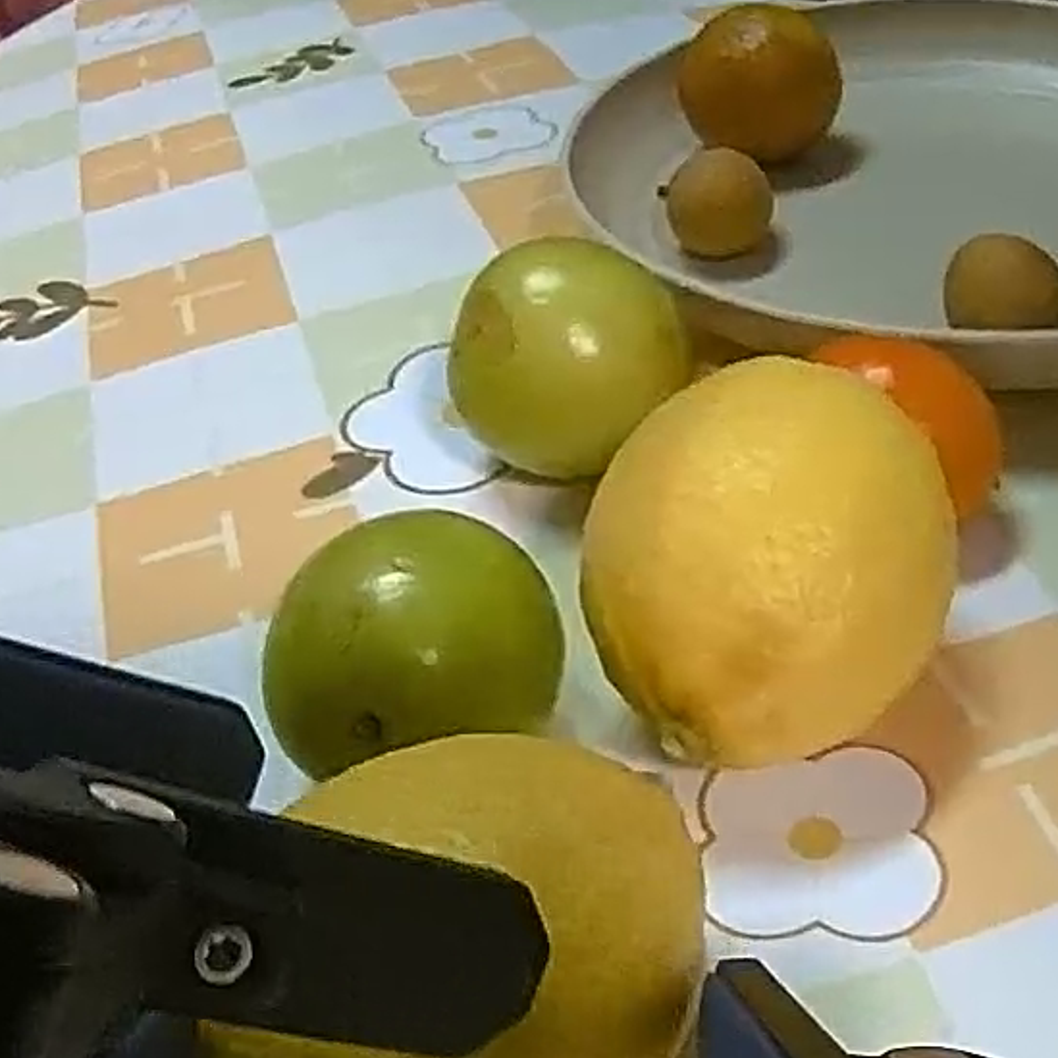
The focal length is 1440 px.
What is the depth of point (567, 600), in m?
0.264
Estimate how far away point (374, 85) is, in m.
0.469
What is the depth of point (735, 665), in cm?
19.6
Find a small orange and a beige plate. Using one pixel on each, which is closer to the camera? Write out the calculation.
Small orange: at (962, 409), depth ≈ 23.9 cm
Beige plate: at (983, 105), depth ≈ 36.7 cm
Compare the depths: 23.9 < 36.7
Answer: small orange
